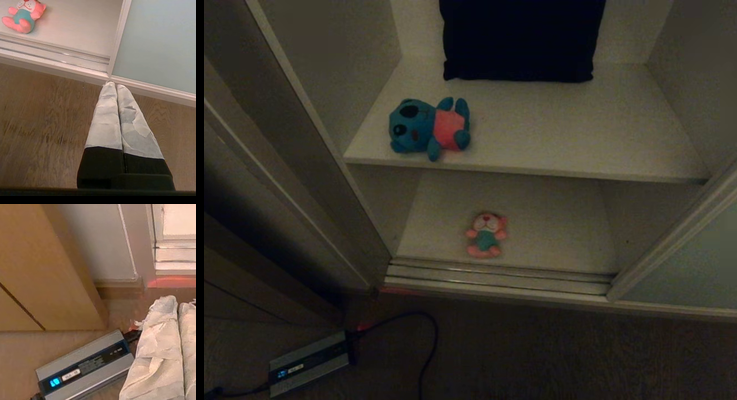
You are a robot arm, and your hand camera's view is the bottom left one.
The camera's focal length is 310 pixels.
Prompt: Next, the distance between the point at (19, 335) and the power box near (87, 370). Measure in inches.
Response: 9.2 in

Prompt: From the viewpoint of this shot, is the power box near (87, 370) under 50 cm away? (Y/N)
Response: N

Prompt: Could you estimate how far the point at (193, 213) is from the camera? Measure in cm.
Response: Approximately 78.8 cm.

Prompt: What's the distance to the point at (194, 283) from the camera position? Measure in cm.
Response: The depth is 76.0 cm.

